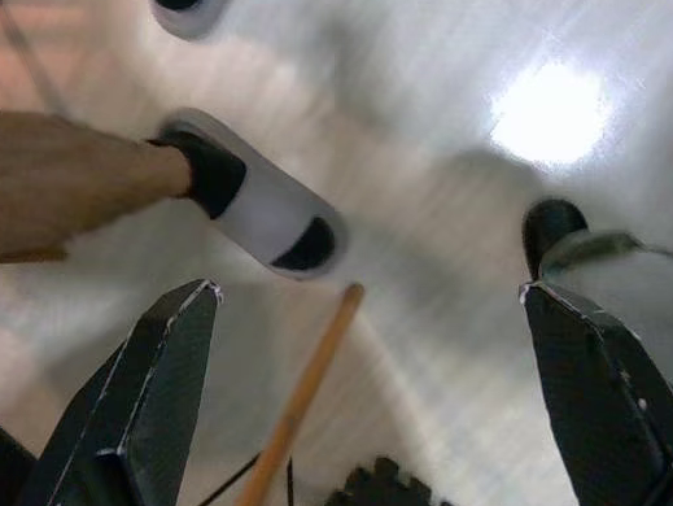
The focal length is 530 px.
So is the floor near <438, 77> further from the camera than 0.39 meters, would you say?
Yes
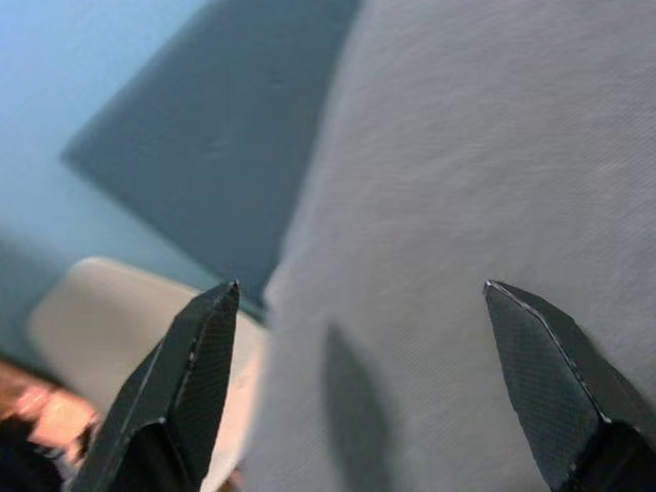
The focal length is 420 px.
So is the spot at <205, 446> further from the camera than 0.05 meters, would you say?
Yes
